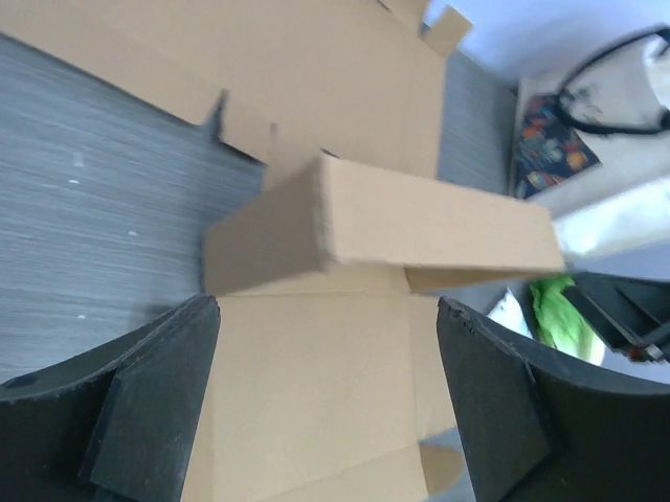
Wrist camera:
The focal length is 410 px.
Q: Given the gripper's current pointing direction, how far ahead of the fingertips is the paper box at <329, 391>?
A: Roughly 79 millimeters.
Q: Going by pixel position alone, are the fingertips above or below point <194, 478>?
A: In the 2D image, the fingertips are above point <194, 478>.
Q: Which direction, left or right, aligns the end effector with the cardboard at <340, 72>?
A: From what I can see, right.
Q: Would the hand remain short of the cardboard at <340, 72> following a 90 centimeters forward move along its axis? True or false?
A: false
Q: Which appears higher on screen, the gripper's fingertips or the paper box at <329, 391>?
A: The gripper's fingertips are higher in the frame.
